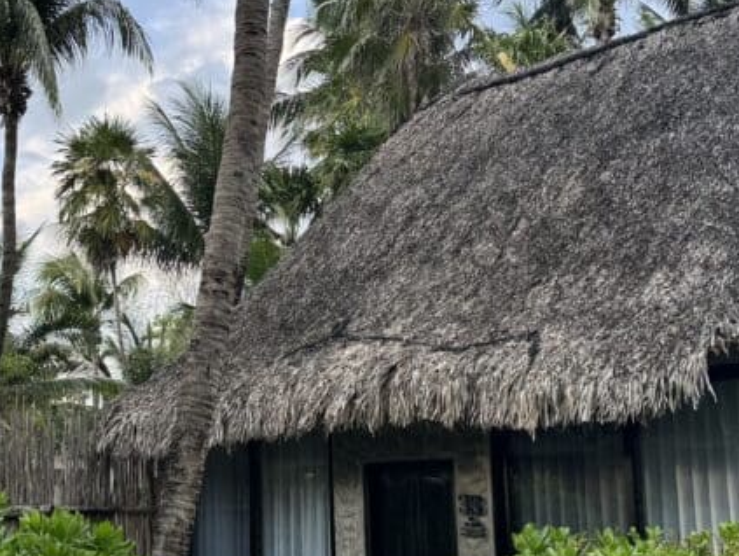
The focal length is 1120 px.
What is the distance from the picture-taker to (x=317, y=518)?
10990 millimetres

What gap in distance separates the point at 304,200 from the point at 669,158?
12504 millimetres

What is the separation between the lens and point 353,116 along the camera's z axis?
2312 centimetres

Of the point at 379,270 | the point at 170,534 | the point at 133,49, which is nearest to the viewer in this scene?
the point at 170,534

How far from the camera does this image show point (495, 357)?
9.32m

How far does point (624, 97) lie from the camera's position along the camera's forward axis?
39.5ft

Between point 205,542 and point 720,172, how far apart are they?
6.28 meters

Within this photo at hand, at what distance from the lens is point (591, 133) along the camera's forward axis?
11.8 meters

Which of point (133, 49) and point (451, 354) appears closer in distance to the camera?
point (451, 354)

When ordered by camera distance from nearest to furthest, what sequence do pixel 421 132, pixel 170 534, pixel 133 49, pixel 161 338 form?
pixel 170 534
pixel 421 132
pixel 133 49
pixel 161 338

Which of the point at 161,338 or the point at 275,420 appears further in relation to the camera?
the point at 161,338

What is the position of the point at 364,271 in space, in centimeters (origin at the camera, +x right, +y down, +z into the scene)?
(-8, -5, 1185)

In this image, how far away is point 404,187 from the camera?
1316 centimetres

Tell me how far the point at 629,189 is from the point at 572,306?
1.63 m

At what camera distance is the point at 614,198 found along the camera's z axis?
10.7 m

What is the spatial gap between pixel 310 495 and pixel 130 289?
1881cm

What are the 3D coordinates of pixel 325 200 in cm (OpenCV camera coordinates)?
(-88, -148, 2175)

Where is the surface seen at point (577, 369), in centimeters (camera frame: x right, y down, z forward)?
(154, 71, 875)

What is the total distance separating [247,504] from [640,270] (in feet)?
15.4

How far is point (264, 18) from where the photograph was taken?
8671 mm

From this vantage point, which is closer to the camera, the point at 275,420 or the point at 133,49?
the point at 275,420

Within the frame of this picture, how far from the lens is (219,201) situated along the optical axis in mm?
8491

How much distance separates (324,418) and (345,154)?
12167 mm
